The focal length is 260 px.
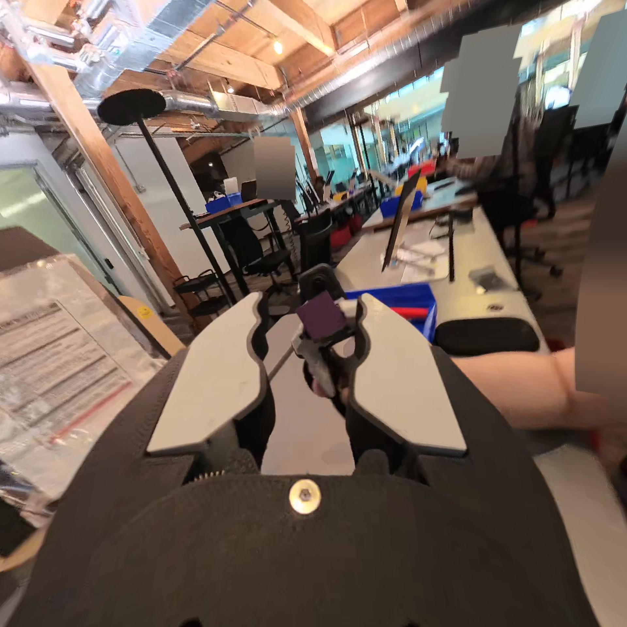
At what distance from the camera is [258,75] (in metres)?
4.758

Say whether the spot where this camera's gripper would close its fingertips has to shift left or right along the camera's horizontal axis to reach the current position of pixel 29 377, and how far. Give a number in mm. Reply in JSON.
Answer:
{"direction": "left", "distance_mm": 385}

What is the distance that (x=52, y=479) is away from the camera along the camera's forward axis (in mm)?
338

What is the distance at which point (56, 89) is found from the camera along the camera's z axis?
2.211m

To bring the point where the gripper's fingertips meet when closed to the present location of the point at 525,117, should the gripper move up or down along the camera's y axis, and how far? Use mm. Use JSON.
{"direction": "up", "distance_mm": 1118}

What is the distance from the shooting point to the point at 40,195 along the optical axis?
10.594 ft

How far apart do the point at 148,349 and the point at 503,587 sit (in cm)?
54.8

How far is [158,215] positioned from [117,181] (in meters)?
2.555

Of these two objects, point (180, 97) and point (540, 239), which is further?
point (180, 97)

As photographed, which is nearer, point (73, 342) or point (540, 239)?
point (73, 342)

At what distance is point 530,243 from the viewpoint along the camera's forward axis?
2.506m

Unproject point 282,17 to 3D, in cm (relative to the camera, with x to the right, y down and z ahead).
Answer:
(-39.2, -376.2, 333.9)

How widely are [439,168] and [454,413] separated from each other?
3.187 meters

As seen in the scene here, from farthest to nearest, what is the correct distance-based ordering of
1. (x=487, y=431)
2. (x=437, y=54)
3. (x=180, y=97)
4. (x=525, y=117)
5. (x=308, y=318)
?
(x=437, y=54) > (x=180, y=97) > (x=525, y=117) > (x=308, y=318) > (x=487, y=431)

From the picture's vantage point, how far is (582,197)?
3089 mm

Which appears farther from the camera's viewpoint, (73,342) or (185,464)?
(73,342)

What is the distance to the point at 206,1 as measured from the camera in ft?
6.675

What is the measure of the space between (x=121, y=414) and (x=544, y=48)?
6916 millimetres

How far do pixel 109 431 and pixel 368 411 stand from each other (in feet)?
0.212

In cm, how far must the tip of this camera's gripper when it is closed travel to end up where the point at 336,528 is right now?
10.9

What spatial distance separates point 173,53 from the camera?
327.2 cm

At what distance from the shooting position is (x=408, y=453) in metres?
0.062

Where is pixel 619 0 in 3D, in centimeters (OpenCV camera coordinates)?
(445.5, -455.9, 382.8)

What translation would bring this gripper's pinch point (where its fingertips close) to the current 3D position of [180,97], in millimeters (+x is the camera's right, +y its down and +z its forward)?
(-1824, -2952, 3456)

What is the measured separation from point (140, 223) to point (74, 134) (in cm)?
83.1

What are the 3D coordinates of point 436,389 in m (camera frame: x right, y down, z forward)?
(0.036, 0.022, 0.076)

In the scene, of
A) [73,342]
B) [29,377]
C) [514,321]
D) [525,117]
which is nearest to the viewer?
[29,377]
